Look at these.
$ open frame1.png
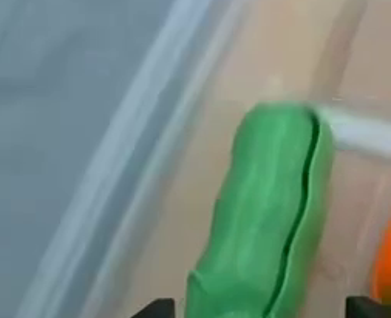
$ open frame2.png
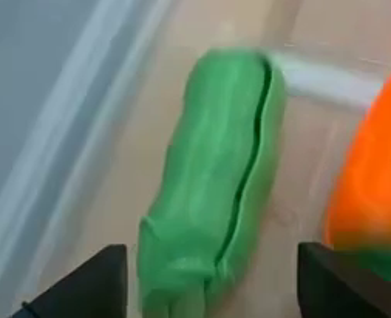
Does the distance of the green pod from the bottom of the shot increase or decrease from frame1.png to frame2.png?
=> increase
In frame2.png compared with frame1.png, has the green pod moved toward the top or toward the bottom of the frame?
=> toward the top
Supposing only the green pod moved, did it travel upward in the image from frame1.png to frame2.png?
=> yes
